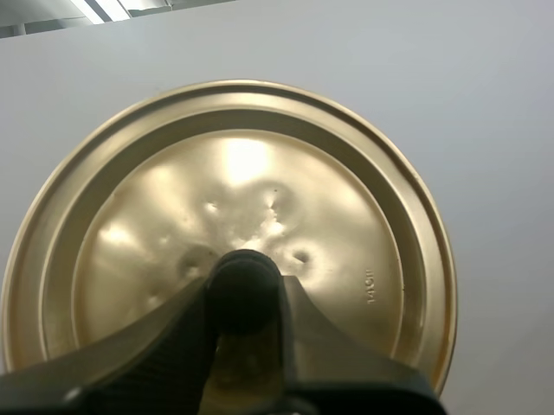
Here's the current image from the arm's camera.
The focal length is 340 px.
Can you tell if pixel (460,30) is more than 30 centimetres away from the camera? Yes
So how far is pixel (193,72) from pixel (447,144)? About 32.8 centimetres.
What is the distance between the camera and pixel (193,72)? Pixel (193,72) sits about 41.9 centimetres away.
Tell me if pixel (280,50) is beyond 90 centimetres from the camera. No
